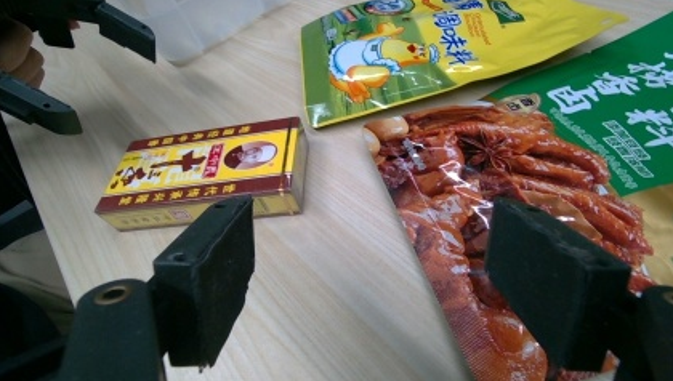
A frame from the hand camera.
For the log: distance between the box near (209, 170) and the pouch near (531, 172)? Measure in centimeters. 17 centimeters.
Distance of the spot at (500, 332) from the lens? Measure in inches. 5 inches.
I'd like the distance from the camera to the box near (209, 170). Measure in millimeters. 201 millimeters.
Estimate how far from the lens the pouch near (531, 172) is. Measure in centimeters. 17 centimeters.
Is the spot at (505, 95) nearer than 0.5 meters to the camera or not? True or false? True.
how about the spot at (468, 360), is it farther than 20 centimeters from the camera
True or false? False.
